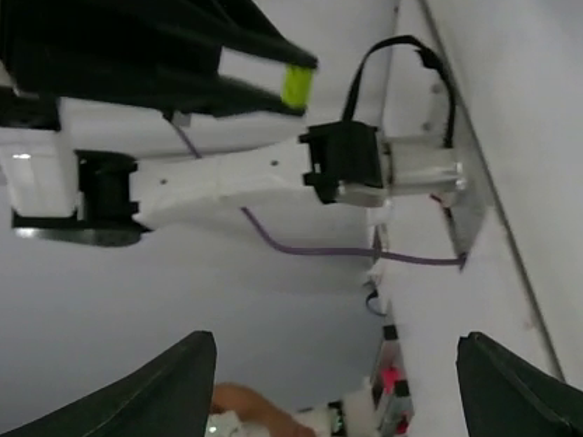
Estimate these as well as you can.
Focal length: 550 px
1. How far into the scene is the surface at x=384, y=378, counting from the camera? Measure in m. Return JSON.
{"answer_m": 1.051}
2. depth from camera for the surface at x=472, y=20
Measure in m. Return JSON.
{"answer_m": 0.549}
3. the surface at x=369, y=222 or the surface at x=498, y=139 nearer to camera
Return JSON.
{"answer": "surface at x=498, y=139"}
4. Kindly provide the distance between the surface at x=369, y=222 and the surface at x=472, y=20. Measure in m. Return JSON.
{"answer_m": 0.644}
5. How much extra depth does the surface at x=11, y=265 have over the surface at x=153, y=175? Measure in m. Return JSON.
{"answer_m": 0.702}
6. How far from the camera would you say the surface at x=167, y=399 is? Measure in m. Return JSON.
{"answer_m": 0.108}
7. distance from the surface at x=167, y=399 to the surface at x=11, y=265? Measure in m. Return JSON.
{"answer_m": 1.340}
